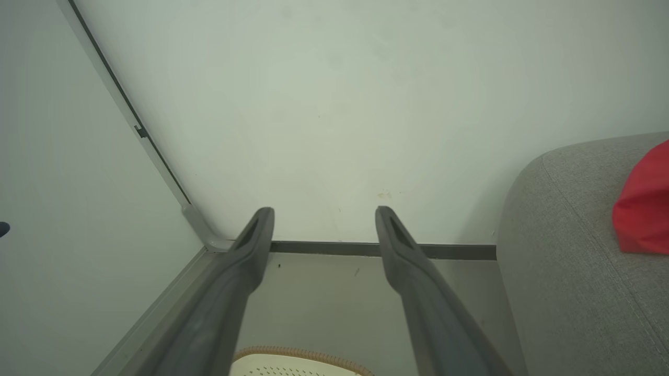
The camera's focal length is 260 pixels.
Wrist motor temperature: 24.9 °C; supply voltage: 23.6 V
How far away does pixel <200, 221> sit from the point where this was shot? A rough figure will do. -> 87 cm.
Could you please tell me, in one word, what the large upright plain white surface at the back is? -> Wall
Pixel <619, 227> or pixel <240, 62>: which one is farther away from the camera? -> Pixel <240, 62>.
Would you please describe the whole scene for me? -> The view looks past two grey gripper fingers towards a plain pale wall with a dark strip along its base. A grey upholstered piece of furniture with something red on it is on the right, and a pale panel with a strip of conduit or trim beside it is on the left. The floor is light grey, and part of a cream-coloured object with small holes shows at the bottom.
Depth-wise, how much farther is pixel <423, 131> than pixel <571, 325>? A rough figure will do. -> 27 cm.
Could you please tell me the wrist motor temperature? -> It is 24.9 °C.
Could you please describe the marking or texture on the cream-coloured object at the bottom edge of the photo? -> Its surface is dotted with small holes.
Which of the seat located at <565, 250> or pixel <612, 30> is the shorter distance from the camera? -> The seat located at <565, 250>.
